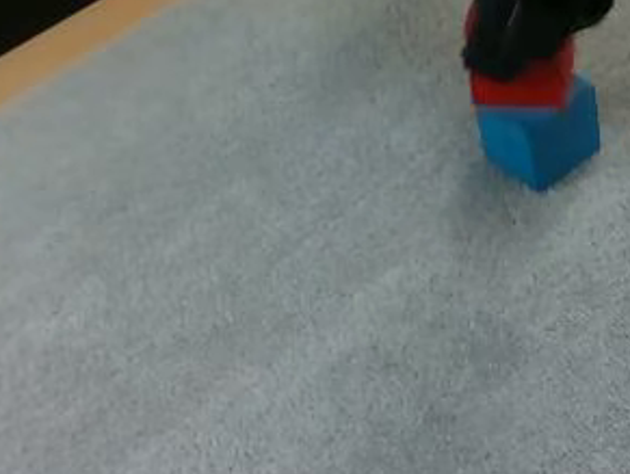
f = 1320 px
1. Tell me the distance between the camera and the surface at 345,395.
0.525 m
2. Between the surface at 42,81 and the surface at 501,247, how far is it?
0.277 m
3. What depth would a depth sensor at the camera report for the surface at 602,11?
0.460 m
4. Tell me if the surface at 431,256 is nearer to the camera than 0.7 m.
yes
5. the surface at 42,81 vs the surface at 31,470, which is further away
the surface at 42,81
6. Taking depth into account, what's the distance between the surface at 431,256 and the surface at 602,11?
0.144 m
